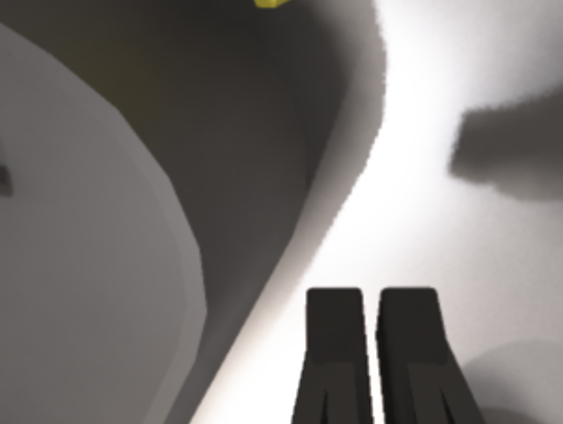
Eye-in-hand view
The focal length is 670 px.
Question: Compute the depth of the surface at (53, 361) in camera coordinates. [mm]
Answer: Approx. 178 millimetres

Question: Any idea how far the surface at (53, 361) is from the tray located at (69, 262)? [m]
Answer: Approx. 0.036 metres

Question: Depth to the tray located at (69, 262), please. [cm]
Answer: Approx. 15.8 centimetres

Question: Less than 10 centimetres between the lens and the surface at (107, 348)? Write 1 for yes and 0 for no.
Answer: 0

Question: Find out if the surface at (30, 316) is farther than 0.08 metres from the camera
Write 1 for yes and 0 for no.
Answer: 1

